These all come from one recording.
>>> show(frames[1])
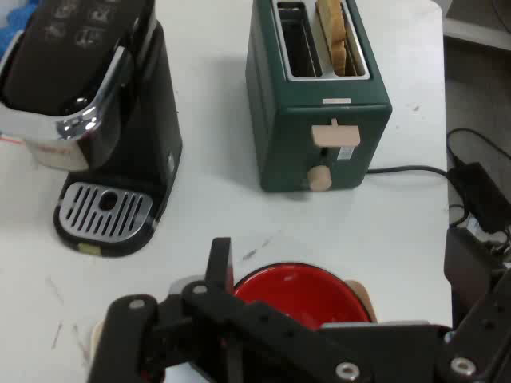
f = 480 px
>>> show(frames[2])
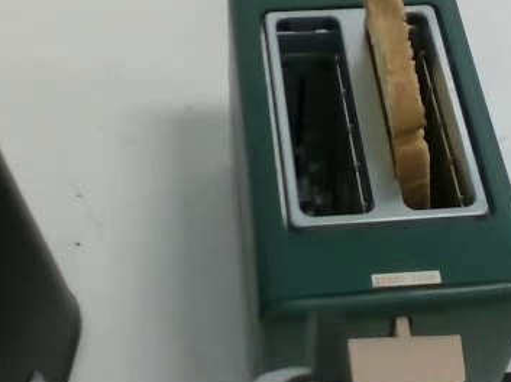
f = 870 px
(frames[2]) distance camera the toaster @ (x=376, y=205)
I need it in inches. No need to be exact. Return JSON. {"answer_in": 16}
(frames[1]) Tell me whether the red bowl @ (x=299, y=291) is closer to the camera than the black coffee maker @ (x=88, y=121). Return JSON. {"answer": false}
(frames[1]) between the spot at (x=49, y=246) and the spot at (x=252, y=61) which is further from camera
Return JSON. {"answer": "spot at (x=252, y=61)"}
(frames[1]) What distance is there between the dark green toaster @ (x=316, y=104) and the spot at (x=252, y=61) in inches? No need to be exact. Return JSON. {"answer_in": 7}
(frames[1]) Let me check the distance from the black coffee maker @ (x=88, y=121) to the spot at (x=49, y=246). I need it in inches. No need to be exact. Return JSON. {"answer_in": 10}
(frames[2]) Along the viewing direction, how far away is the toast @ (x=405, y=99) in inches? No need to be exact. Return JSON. {"answer_in": 15}
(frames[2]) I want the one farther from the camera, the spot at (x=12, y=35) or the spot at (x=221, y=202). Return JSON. {"answer": "spot at (x=12, y=35)"}
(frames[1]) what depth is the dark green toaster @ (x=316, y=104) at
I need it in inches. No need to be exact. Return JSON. {"answer_in": 20}
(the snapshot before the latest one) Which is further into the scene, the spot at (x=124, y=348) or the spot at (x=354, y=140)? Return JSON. {"answer": "spot at (x=354, y=140)"}
